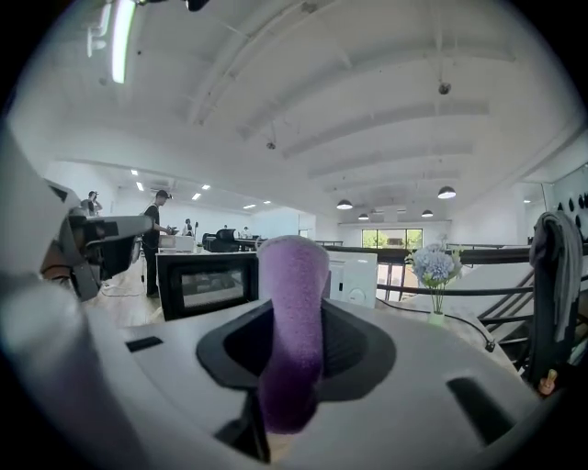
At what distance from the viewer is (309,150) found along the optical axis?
11.851 ft

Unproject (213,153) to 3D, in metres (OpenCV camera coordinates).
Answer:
(-1.937, -1.830, 2.747)

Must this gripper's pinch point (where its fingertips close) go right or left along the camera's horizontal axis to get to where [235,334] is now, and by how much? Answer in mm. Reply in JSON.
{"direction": "left", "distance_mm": 23}

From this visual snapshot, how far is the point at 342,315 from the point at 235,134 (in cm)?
408.6

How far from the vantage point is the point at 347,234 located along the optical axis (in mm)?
6328

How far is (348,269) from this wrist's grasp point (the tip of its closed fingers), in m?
0.254

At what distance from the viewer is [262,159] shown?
374.5 centimetres

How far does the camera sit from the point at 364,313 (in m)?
0.072

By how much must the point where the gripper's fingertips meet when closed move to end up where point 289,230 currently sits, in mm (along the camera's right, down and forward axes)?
(-235, -53, 5944)

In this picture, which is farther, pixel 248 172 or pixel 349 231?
pixel 349 231

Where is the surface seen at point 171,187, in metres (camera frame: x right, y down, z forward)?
(-4.482, -1.562, 3.882)

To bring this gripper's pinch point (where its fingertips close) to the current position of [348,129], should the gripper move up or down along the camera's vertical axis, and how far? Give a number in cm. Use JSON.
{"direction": "up", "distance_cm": 249.6}

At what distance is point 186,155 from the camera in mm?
2290

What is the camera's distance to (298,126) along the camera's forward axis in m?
2.844

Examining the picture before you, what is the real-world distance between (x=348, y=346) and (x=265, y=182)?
171.72 inches

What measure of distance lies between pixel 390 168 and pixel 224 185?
4.830 metres

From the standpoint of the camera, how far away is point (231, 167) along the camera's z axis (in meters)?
3.180

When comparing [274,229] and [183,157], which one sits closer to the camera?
[183,157]

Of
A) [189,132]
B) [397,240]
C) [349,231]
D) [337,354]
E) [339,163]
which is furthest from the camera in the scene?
[349,231]

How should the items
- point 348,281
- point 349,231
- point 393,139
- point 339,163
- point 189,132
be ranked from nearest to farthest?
1. point 348,281
2. point 189,132
3. point 393,139
4. point 339,163
5. point 349,231

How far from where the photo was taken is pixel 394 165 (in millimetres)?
3444

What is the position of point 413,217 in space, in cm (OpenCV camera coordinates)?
(493.1, -57.3, 470.5)

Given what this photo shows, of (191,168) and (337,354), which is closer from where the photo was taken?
(337,354)

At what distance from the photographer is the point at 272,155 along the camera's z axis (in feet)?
12.943

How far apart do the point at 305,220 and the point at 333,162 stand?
2.693 m

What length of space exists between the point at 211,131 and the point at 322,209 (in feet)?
15.803

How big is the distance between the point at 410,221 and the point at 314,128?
5.188 meters
